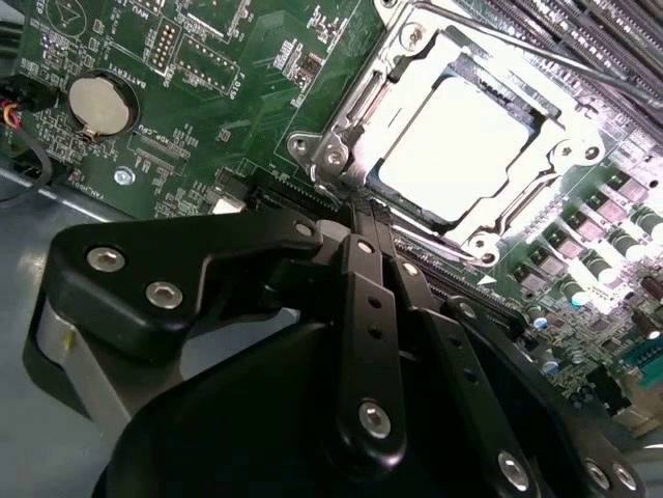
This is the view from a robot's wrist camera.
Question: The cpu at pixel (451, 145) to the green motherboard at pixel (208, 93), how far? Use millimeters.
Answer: 87 mm.

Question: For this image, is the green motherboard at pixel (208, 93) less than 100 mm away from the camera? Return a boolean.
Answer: False

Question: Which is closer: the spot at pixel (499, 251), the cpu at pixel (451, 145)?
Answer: The cpu at pixel (451, 145).

